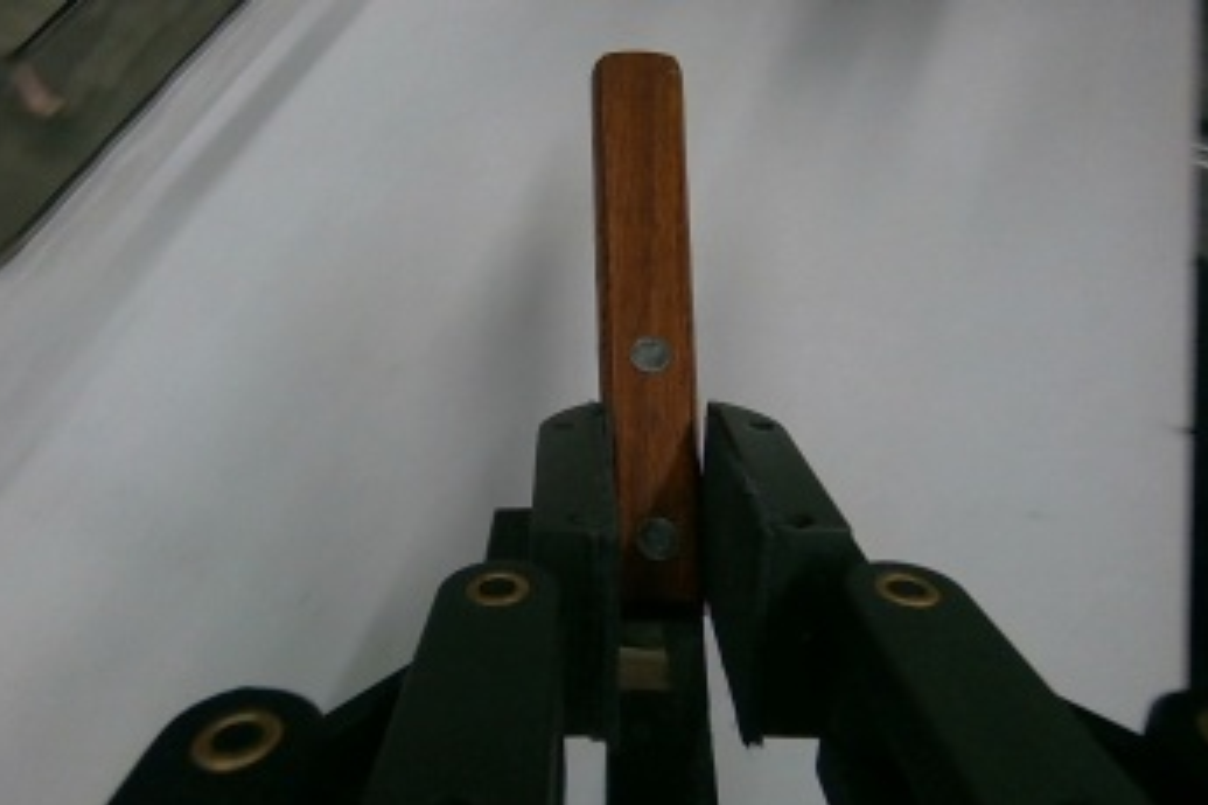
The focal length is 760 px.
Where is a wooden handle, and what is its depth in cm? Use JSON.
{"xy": [646, 348], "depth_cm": 9.8}
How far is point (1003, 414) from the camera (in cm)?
17.3
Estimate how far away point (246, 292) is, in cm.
17.5
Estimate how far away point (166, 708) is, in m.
0.136
